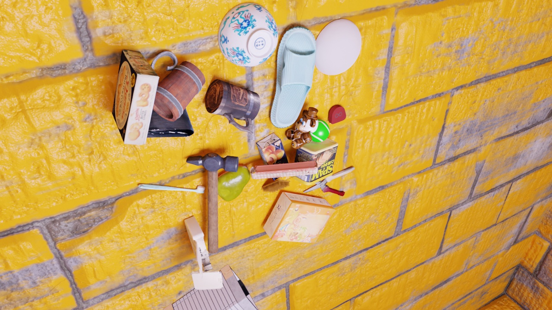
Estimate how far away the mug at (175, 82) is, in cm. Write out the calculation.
Opposite edges: (170, 51), (170, 121)
Physical span parallel to the image plane ≈ 14.7 cm
Span in pixels = 121 - 51 = 70 px
Focal length ≈ 400 px
Distance from the camera = focal length × physical span / span in pixels = 400 × 14.7 / 70 = 84.0 cm
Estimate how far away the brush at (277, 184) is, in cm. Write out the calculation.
Opposite edges: (263, 190), (287, 180)
Physical span parallel to the image plane ≈ 7.8 cm
Span in pixels = √((287 - 263)² + (190 - 180)²) = 26 px
Distance from the camera = focal length × physical span / span in pixels = 400 × 7.8 / 26 = 120.0 cm
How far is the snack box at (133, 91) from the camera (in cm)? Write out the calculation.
Opposite edges: (139, 52), (124, 143)
Physical span parallel to the image plane ≈ 18.4 cm
Span in pixels = √((139 - 124)² + (143 - 52)²) = 92 px
Distance from the camera = focal length × physical span / span in pixels = 400 × 18.4 / 92 = 80.0 cm
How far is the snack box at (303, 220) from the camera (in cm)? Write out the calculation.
Opposite edges: (267, 218), (329, 217)
Physical span parallel to the image plane ≈ 20.2 cm
Span in pixels = √((329 - 267)² + (218 - 217)²) = 62 px
Distance from the camera = focal length × physical span / span in pixels = 400 × 20.2 / 62 = 130.3 cm
